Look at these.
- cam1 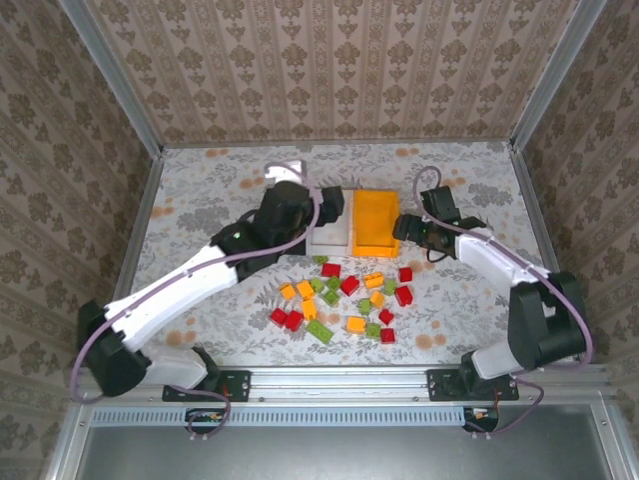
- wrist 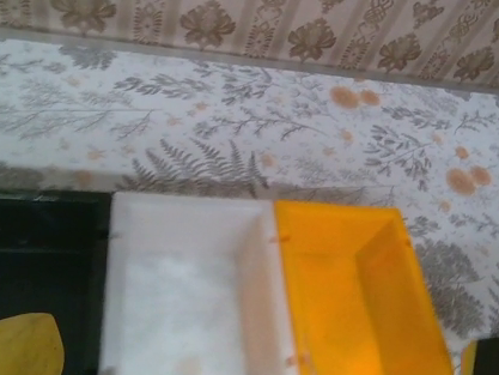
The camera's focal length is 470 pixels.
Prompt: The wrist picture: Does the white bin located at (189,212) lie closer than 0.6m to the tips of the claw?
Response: Yes

